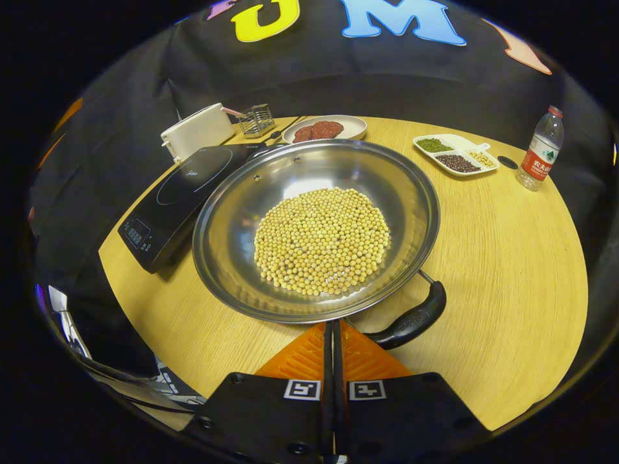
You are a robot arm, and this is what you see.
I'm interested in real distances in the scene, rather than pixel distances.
The segment joining pixel x=198, y=208 and pixel x=207, y=109 has a length of 477 millimeters.
In the depth comparison of pixel x=198, y=208 and pixel x=207, y=109, the closer one is pixel x=198, y=208.
A straight line from pixel x=354, y=105 to pixel x=235, y=180 would be 531 millimeters long.
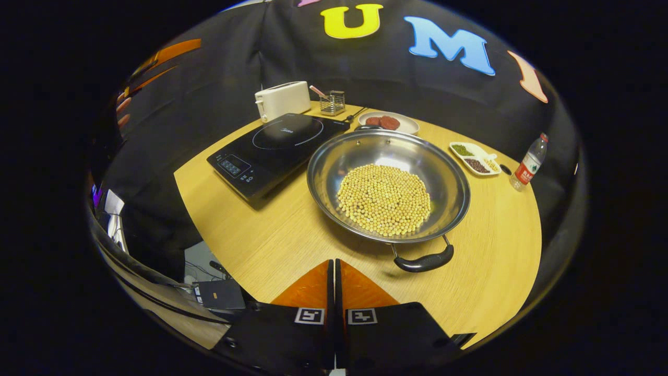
The segment joining pixel x=456, y=112 and pixel x=399, y=204 has a length of 575 millimeters.
In the depth comparison of pixel x=399, y=204 and pixel x=456, y=112, the closer one is pixel x=399, y=204.
A straight line from pixel x=236, y=185 to pixel x=458, y=162 would be 550 millimeters long.
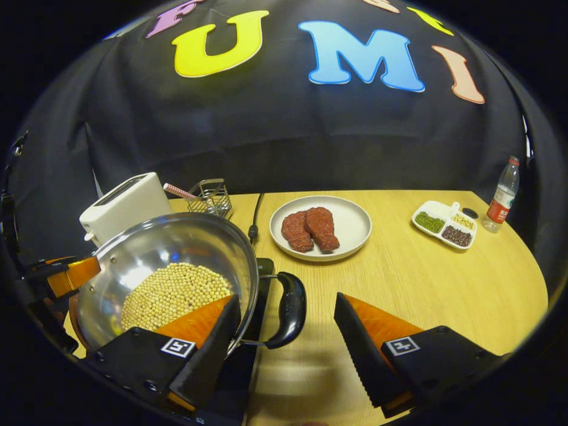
The segment joining pixel x=181, y=248 and pixel x=348, y=196 has a length of 442 millimeters.
In the depth comparison of pixel x=181, y=248 and pixel x=153, y=114, the closer one is pixel x=181, y=248.
A straight line from pixel x=153, y=114 to pixel x=428, y=206 would be 895 millimeters long.
